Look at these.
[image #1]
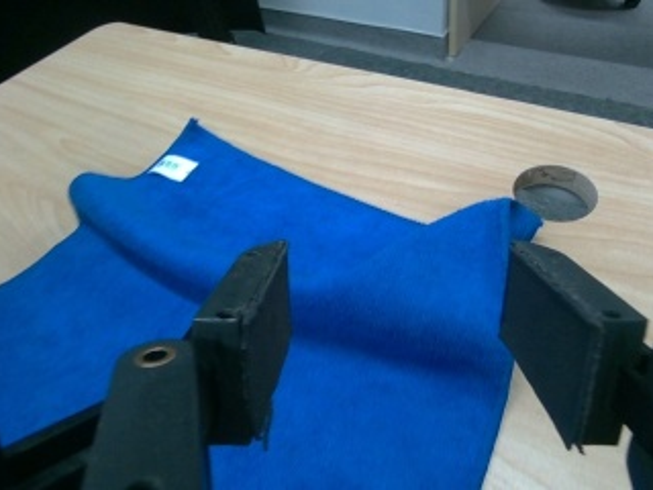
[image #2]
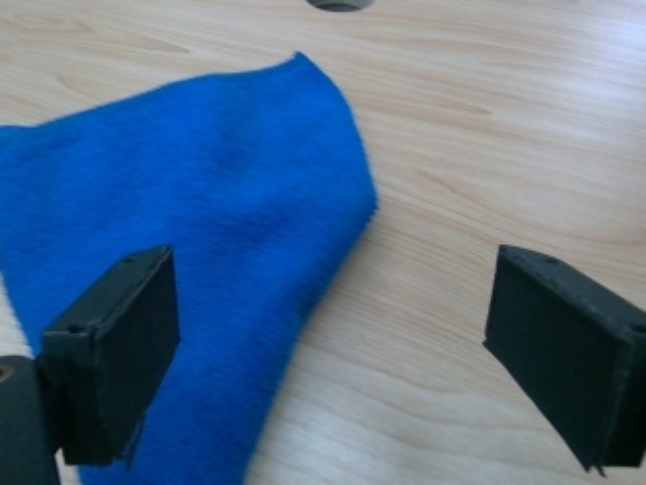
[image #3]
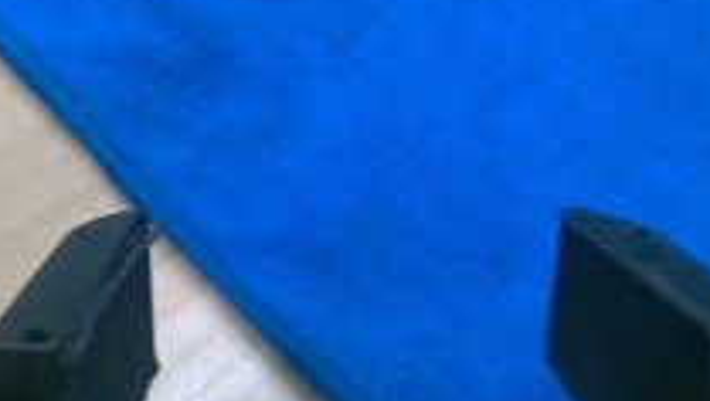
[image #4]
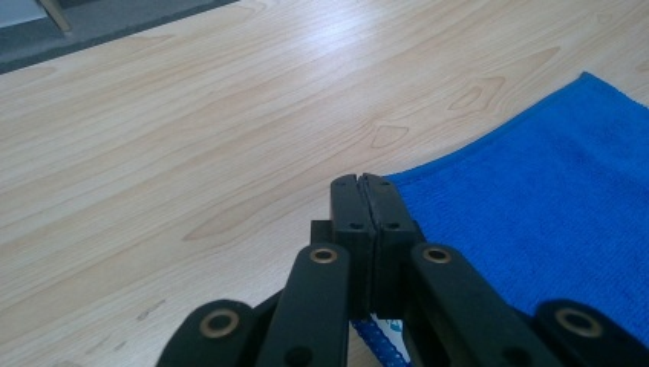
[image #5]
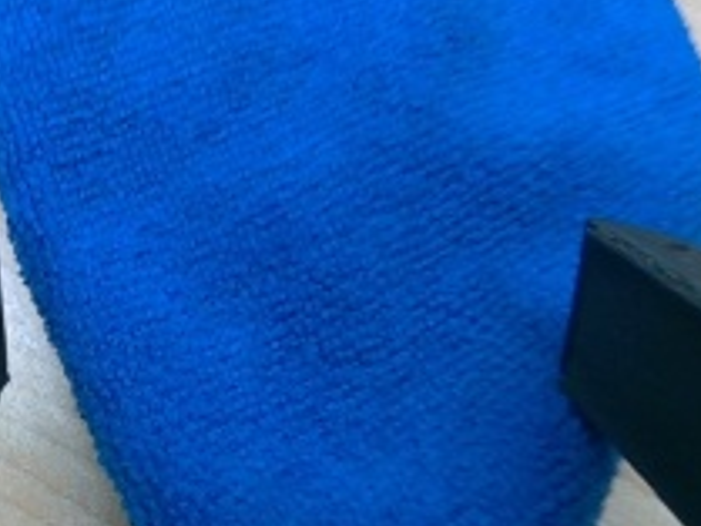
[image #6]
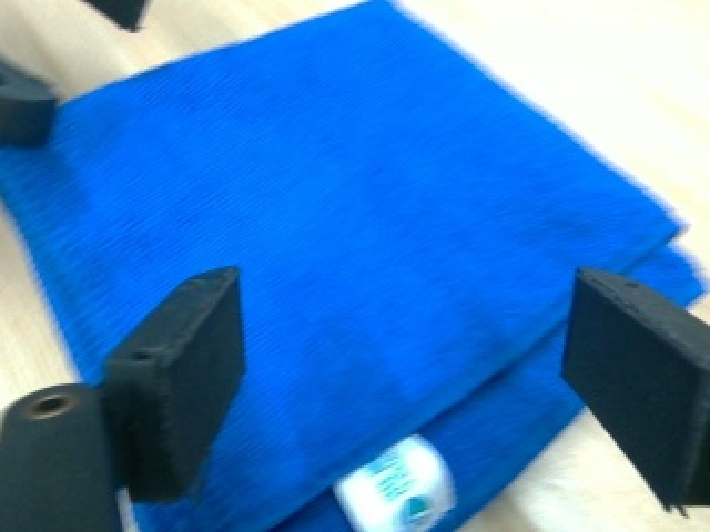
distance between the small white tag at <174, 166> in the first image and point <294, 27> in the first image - 1576 mm.
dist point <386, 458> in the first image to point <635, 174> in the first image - 229 mm.
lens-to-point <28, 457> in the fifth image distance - 113 mm.
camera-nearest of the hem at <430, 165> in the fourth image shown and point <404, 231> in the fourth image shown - Point <404, 231> in the fourth image shown.
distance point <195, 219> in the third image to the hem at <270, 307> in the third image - 27 mm.
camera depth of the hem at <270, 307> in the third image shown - 158 mm.
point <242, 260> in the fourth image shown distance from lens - 176 mm.
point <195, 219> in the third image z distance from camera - 166 mm.
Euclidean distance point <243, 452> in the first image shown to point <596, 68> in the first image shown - 1491 mm.
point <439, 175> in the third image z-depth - 186 mm.
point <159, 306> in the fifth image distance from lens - 92 mm.
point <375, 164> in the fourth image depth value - 211 mm.
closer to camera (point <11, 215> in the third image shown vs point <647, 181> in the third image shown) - Point <11, 215> in the third image shown.
